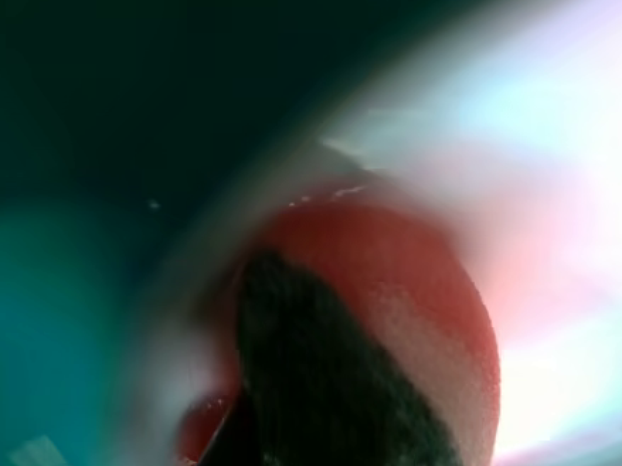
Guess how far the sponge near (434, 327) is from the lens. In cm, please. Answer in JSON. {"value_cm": 9.2}
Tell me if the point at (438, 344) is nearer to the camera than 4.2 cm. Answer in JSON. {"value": false}
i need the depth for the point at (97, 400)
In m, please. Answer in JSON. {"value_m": 0.101}
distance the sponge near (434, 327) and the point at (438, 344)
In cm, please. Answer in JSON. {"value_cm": 0.3}
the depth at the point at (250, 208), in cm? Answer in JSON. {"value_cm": 8.9}
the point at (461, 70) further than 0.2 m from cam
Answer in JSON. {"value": false}
